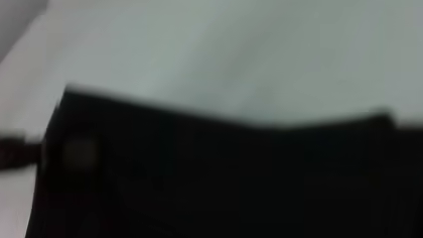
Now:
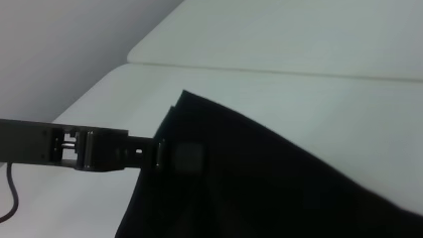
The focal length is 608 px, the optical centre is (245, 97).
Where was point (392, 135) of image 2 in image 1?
[291, 21]
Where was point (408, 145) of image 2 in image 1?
[305, 26]
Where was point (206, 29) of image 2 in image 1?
out of view
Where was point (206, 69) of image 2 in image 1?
[120, 3]
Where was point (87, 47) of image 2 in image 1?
[3, 10]
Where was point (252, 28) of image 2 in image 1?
out of view
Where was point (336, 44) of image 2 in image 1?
out of view
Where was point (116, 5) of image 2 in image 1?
out of view
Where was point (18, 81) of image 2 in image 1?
out of view
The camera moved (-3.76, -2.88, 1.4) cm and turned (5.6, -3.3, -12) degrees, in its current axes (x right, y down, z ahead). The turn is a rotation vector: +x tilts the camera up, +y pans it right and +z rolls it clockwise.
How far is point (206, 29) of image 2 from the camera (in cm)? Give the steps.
Same point in image 1: out of view, so can't triangulate
Estimated depth ~ 75.8 cm
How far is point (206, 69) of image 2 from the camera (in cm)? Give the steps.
Same point in image 1: (120, 3)
Lens distortion: small
With the camera's turn undone = (120, 3) rotated by (-5.6, 3.3, 12) degrees = (173, 44)
Shift in x = 173 - 206 = -33 px
Pixels from centre = 173 - 245 = -72 px
Depth = (focal length * move right - pixels from centre * move ahead) / shift = (608 * (-3.76) - (-72) * 1.4) / (-33) = (-2286.08 - (-100.8)) / (-33) = -2185.28 / (-33) = 66.2 cm
